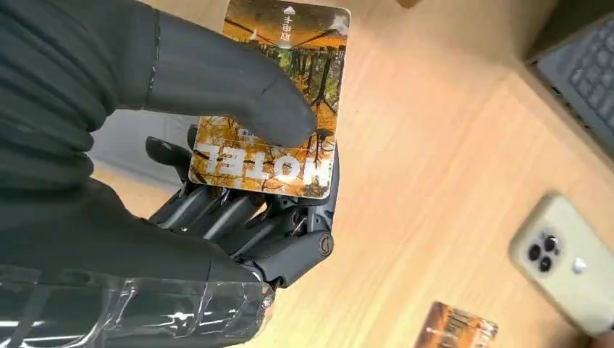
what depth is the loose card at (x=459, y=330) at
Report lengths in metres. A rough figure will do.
Around 0.30 metres
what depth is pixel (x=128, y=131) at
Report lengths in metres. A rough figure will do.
Around 0.21 metres
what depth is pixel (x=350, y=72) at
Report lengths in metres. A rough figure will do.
Around 0.25 metres
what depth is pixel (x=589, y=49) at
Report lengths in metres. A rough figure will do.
Around 0.30 metres
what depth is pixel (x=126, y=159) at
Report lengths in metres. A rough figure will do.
Around 0.21 metres
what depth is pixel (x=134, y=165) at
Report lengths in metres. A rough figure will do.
Around 0.21 metres
